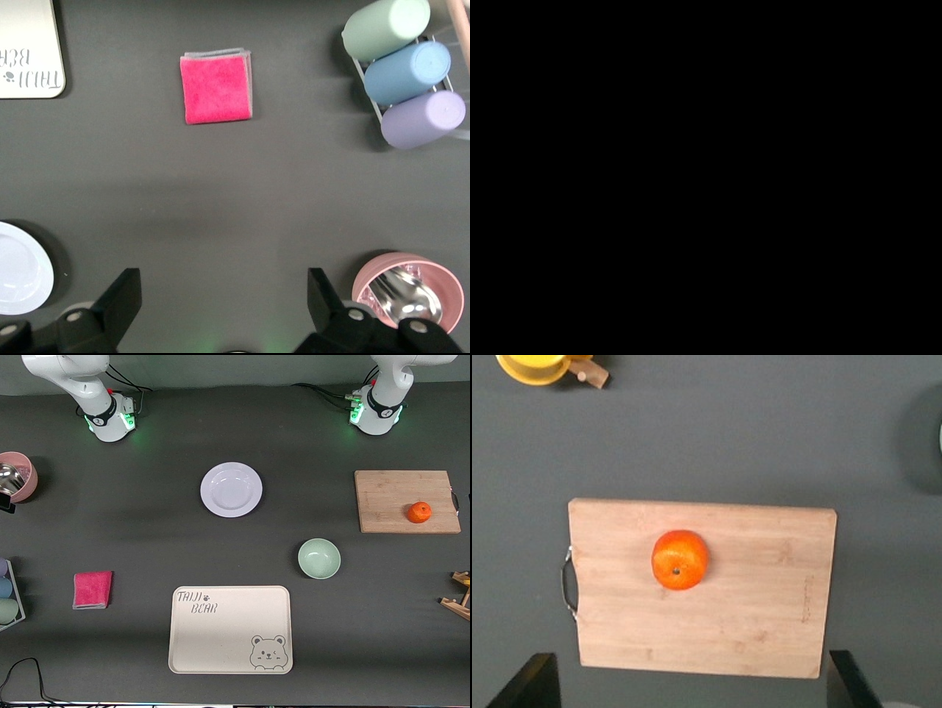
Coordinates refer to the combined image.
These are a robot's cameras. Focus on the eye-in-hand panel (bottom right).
Question: Which way is the orange located at (x=678, y=559) from the fingertips, left or right, and how far, in meters? Answer in a sentence.
Answer: The arm's lateral step to align the jaws with the orange located at (x=678, y=559) is 0.041m left.

Question: How much farther forward along the tool axis is the orange located at (x=678, y=559) than the fingertips, in meters? Answer in a sentence.
Answer: The forward offset of the orange located at (x=678, y=559) from the gripper's fingertips along the gripper's axis is 0.360m.

